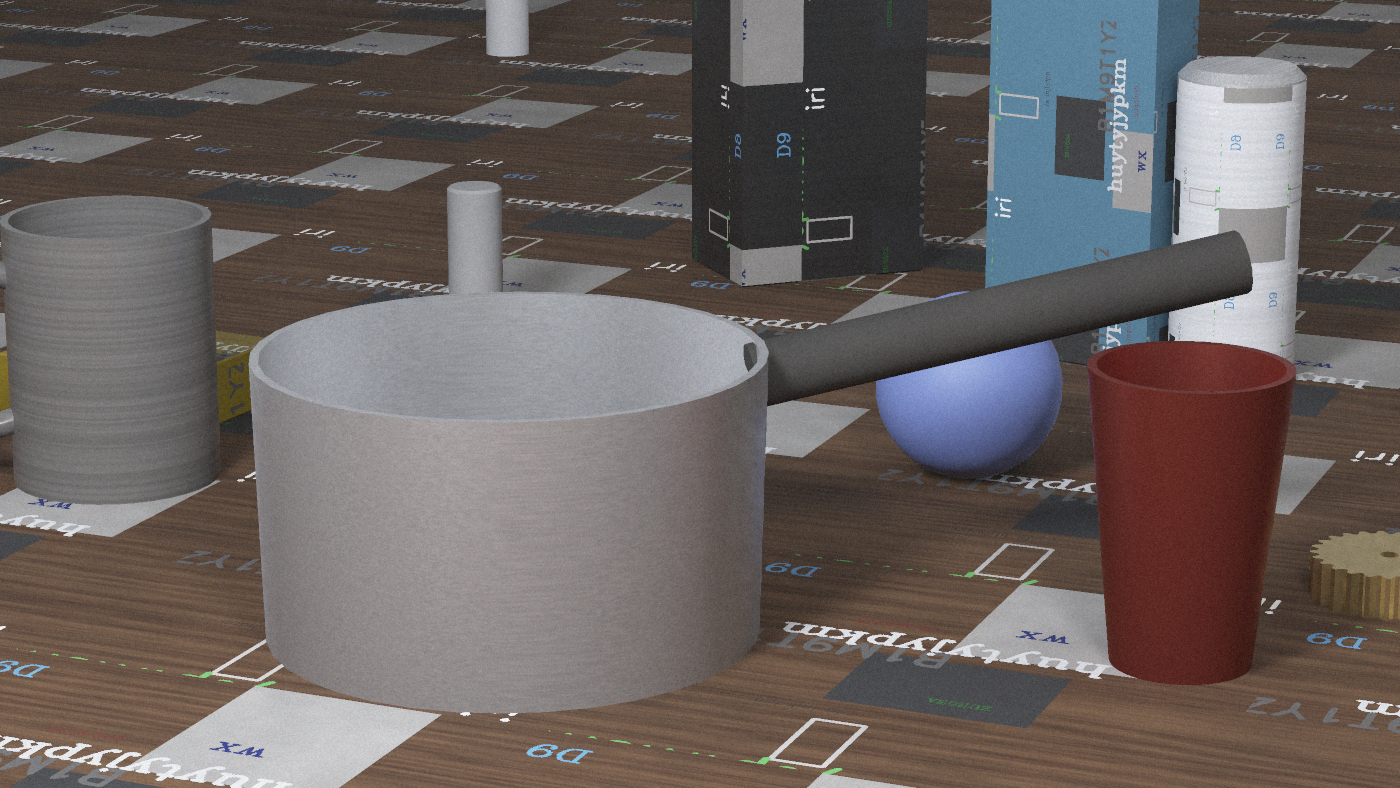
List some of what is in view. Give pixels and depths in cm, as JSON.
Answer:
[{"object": "can", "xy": [1242, 191], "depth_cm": 141.7}, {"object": "cup", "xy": [1186, 501], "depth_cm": 107.5}]

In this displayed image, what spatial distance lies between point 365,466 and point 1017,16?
1.654 ft

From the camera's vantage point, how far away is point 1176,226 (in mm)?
1442

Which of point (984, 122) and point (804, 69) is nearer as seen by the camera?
point (804, 69)

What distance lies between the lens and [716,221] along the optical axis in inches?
64.72

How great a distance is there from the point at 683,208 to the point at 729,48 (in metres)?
0.199

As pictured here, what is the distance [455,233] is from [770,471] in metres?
0.257

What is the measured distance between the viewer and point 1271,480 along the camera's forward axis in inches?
42.71

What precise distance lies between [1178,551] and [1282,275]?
1.237ft

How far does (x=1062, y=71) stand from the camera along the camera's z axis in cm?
145.7

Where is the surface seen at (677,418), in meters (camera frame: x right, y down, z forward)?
(-0.007, 0.008, 1.066)

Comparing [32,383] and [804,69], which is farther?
[804,69]

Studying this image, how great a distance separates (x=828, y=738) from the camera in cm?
105.2

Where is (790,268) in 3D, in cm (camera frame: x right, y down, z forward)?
(4.3, -5.9, 162.9)

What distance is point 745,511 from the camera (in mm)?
1107

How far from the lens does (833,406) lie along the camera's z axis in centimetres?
141.9

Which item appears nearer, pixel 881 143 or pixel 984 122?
pixel 881 143

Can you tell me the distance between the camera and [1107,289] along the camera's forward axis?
3.767 ft
